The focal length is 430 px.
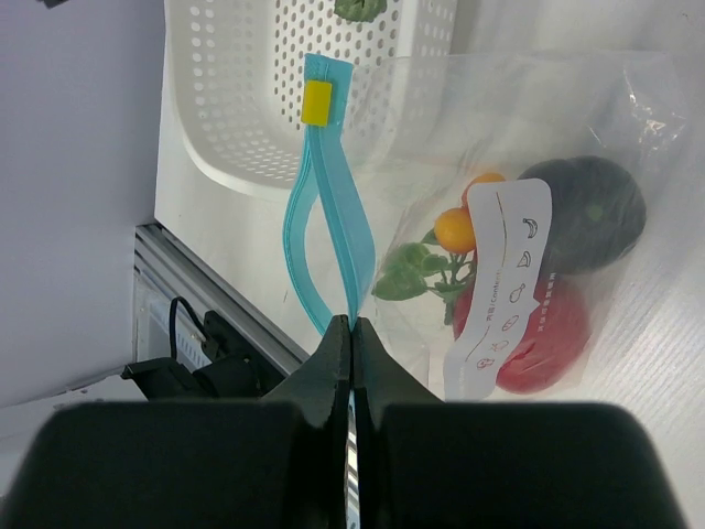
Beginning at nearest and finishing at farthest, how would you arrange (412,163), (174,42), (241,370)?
(412,163) < (174,42) < (241,370)

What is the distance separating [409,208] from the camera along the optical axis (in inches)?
12.78

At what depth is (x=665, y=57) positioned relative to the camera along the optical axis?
219 mm

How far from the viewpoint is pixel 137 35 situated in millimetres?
522

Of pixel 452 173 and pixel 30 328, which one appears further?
pixel 30 328

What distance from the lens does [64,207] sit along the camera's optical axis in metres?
0.568

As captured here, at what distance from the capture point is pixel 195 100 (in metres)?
0.372

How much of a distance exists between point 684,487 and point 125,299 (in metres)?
0.743

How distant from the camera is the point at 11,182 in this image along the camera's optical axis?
509 millimetres

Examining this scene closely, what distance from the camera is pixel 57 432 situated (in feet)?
0.108

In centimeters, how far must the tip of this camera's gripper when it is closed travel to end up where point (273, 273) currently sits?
32.6

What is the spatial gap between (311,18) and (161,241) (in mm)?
411

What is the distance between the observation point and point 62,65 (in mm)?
486

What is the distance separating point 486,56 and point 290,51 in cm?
18.4

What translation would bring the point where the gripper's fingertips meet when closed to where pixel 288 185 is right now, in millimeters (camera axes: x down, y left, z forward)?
(-79, 47, 158)

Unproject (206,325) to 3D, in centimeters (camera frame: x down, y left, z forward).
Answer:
(7.4, 19.8, 56.6)

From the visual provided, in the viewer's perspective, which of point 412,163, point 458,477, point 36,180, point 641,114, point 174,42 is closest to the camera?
point 458,477

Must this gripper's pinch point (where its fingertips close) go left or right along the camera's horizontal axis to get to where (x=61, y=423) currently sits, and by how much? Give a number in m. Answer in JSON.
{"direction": "left", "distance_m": 0.022}

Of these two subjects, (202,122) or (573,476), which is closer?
(573,476)

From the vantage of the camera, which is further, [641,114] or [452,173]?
[452,173]

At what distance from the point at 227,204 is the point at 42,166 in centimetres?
24.7

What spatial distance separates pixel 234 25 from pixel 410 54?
23.1 cm

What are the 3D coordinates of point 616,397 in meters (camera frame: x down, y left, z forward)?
(0.080, -0.162, 0.267)

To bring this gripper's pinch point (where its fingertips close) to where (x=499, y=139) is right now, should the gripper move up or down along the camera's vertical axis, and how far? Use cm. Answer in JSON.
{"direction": "up", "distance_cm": 10.5}

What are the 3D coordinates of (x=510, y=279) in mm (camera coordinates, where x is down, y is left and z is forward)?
(5, -75, 210)

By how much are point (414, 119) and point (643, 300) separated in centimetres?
18.1

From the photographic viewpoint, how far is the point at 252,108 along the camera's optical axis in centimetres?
40.3
